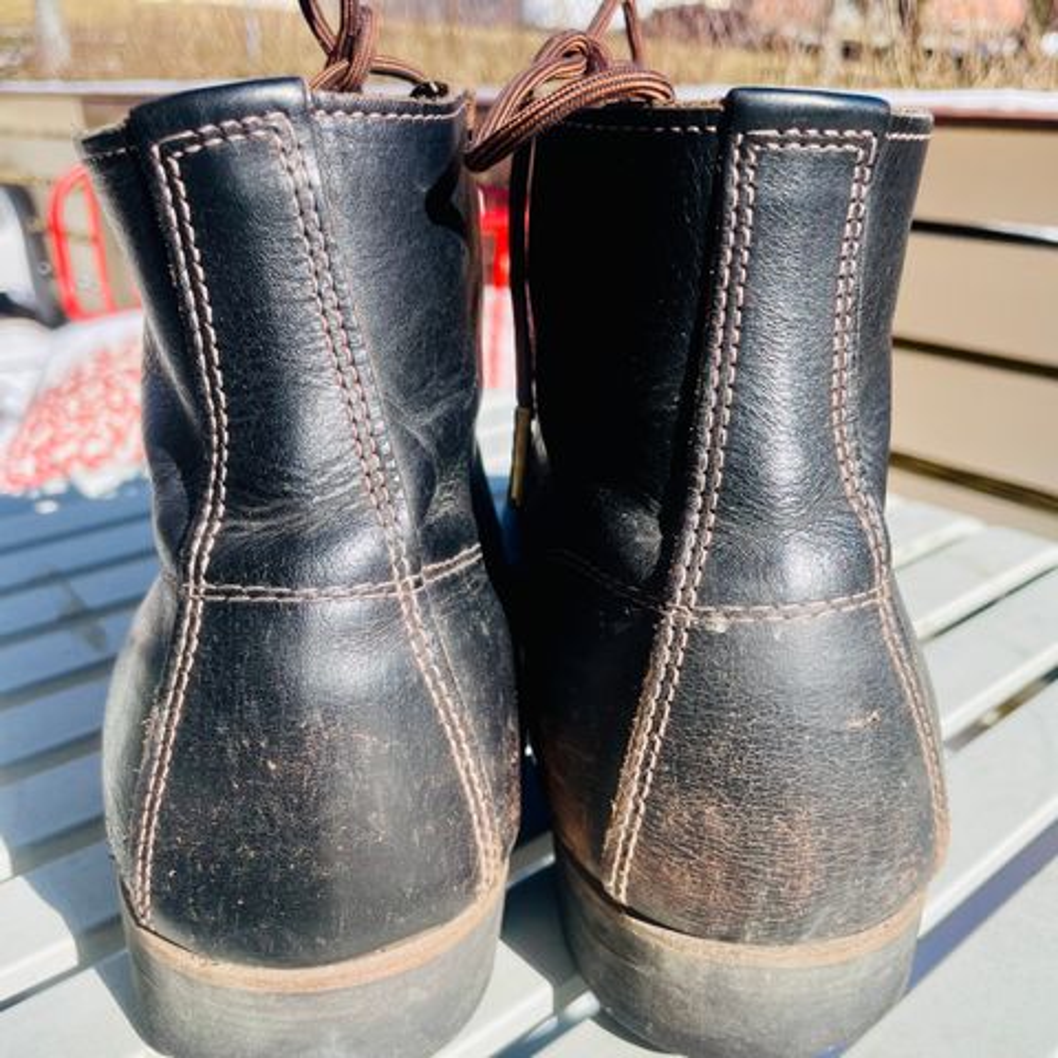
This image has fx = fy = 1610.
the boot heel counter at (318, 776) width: 7 centimetres
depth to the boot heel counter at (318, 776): 28 centimetres
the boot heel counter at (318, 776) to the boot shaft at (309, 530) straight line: 4 centimetres
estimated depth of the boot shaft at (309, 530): 28 centimetres
